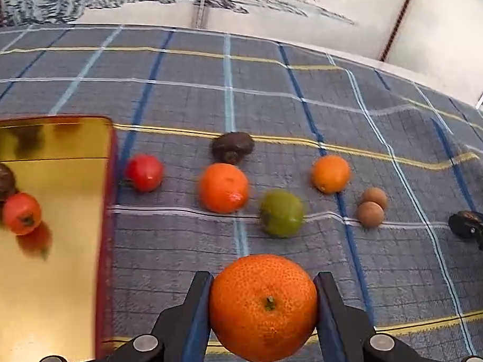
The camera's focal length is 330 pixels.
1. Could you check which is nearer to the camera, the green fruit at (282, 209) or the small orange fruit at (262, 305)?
the small orange fruit
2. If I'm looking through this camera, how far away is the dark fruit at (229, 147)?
29.0cm
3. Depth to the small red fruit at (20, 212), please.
18.6cm
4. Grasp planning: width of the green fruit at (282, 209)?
3.3cm
